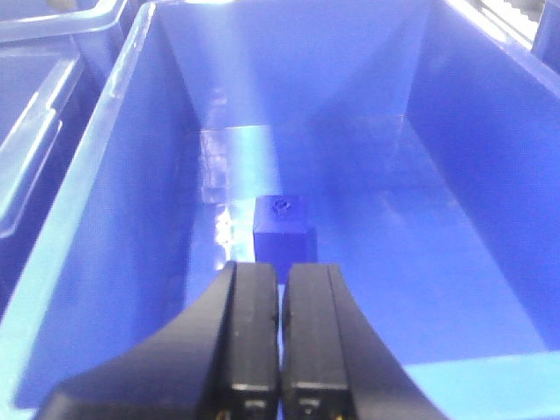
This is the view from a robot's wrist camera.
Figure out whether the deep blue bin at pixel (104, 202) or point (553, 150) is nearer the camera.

The deep blue bin at pixel (104, 202).

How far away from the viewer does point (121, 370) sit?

~6.8 centimetres.

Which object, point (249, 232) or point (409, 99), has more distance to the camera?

Point (409, 99).

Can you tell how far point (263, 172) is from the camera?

~51.7 centimetres.

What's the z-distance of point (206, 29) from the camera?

~50.4 centimetres.

